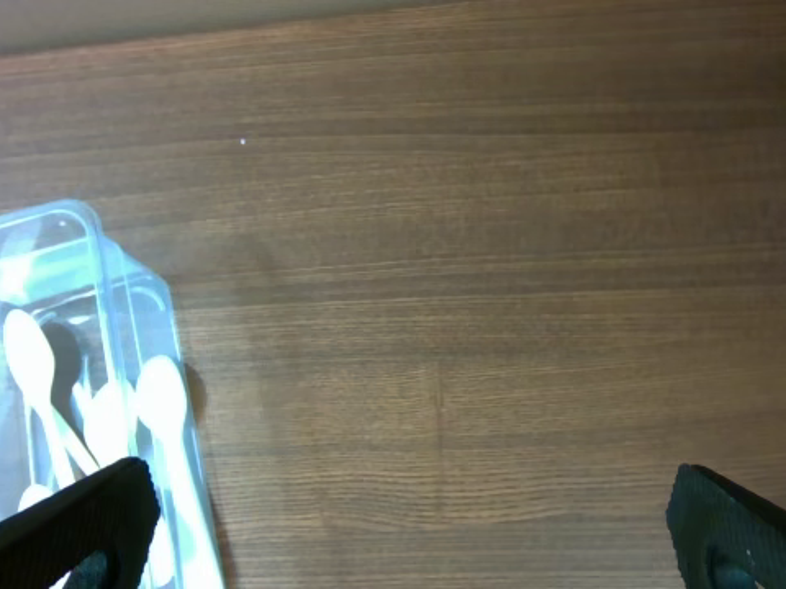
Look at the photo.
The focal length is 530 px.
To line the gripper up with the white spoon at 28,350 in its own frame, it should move 25 centimetres left and 11 centimetres down.
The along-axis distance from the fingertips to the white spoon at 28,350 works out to 22 centimetres.
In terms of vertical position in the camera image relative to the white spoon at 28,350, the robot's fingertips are further down.
